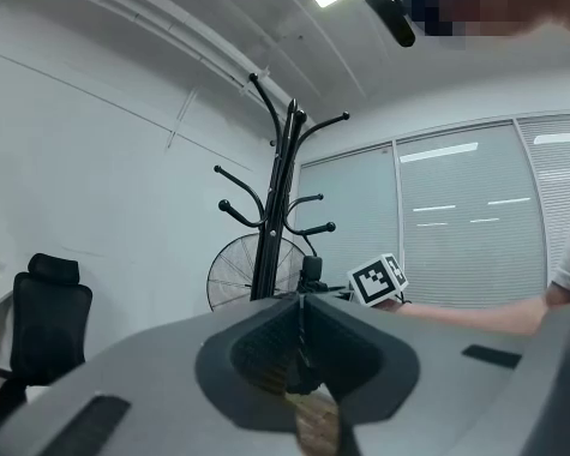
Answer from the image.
camera range gap the spot at pixel (162, 319) over the coat stand @ (281, 207) - 0.78 m
closest between the spot at pixel (345, 226) and the spot at pixel (309, 220) - The spot at pixel (345, 226)
the spot at pixel (311, 69) vs the spot at pixel (168, 216) closest - The spot at pixel (168, 216)
distance from camera to the spot at pixel (399, 185) - 1.25 m
Distance (the spot at pixel (399, 185), the spot at pixel (162, 319)) - 2.10 m
the spot at pixel (297, 183) z distance from camera - 2.00 m
real distance the spot at pixel (309, 220) to the coat stand @ (281, 207) - 1.42 m
